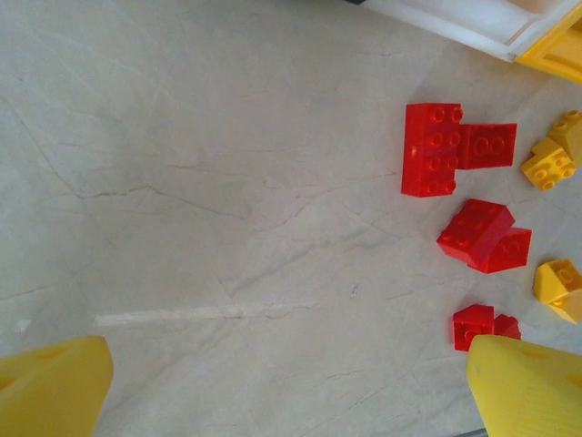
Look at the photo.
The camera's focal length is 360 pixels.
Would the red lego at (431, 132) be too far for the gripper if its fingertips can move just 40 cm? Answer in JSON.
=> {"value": false}
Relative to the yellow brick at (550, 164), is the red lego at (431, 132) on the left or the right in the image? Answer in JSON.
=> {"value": "left"}
